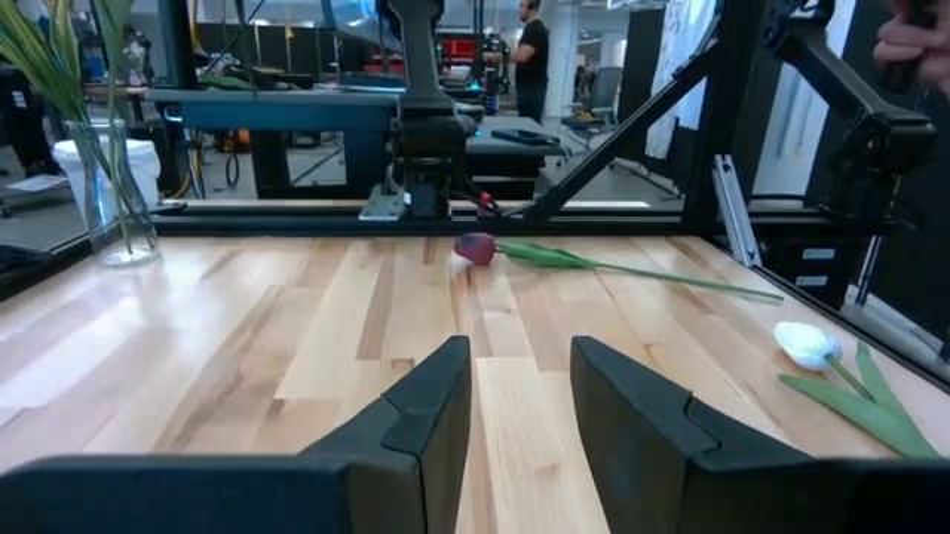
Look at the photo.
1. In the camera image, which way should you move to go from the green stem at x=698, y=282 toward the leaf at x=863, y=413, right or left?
right
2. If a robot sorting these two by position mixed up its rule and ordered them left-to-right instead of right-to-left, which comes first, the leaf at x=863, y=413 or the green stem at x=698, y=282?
the green stem
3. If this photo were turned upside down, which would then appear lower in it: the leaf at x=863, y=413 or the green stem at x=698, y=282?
the green stem
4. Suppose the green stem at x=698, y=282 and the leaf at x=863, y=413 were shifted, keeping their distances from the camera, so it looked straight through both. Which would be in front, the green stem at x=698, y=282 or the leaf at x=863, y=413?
the leaf
